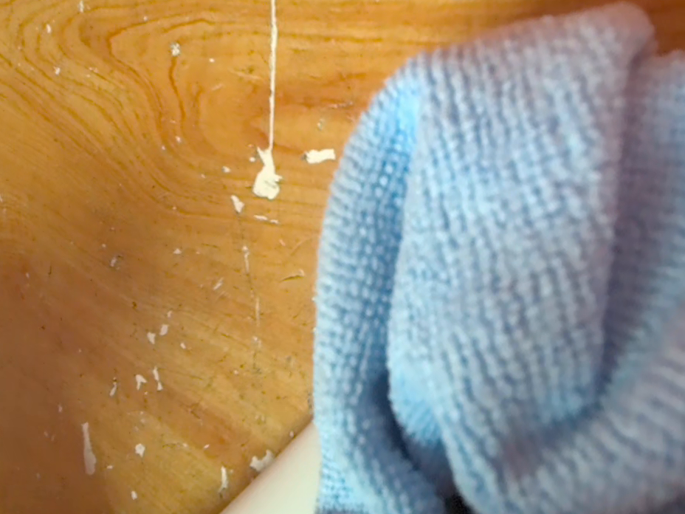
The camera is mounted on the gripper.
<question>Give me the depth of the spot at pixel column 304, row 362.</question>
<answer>About 15.5cm</answer>
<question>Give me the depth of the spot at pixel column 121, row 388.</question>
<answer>About 24.2cm</answer>
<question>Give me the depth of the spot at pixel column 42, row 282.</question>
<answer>About 29.1cm</answer>
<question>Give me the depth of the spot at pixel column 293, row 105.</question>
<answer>About 15.3cm</answer>
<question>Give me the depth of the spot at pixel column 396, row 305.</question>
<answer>About 8.7cm</answer>
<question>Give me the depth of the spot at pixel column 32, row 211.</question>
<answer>About 29.0cm</answer>
